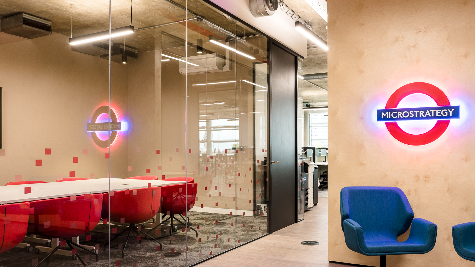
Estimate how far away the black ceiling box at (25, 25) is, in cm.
255.5
